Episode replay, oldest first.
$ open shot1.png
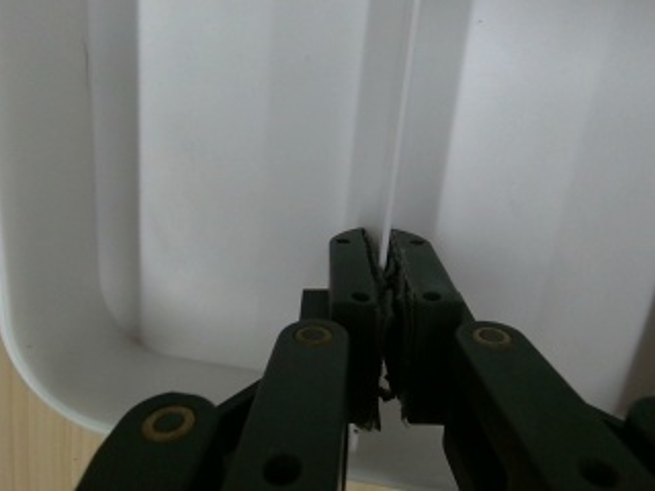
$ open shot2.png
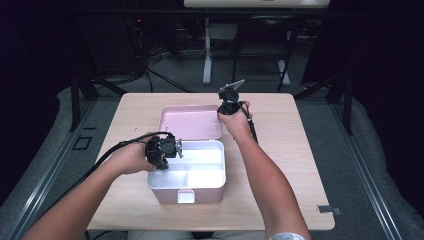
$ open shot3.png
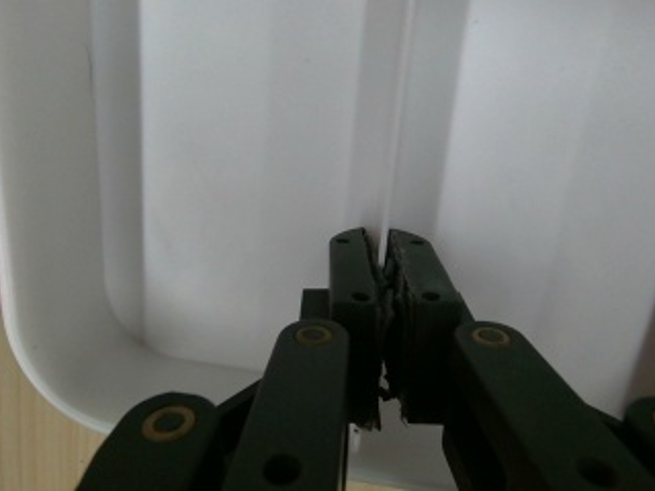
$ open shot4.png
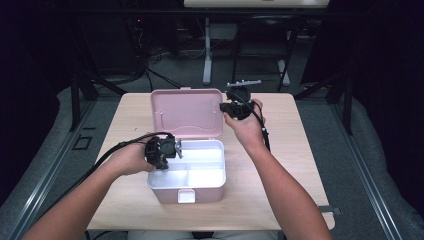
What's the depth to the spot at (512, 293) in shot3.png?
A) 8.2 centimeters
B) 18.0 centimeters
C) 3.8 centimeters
B)

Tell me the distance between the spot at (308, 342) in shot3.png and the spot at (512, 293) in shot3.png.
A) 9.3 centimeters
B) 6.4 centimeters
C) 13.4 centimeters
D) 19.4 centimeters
C)

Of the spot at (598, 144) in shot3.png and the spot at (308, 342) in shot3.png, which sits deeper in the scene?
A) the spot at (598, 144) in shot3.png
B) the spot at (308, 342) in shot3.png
A)

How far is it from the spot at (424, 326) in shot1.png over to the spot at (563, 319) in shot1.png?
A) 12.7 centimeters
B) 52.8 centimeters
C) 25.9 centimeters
A)

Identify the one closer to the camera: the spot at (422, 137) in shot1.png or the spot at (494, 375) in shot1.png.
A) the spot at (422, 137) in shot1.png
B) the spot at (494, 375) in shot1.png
B)

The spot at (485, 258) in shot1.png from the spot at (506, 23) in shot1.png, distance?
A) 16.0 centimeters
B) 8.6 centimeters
B)

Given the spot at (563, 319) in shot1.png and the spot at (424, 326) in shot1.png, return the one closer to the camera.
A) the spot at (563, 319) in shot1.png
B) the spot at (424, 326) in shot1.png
B)

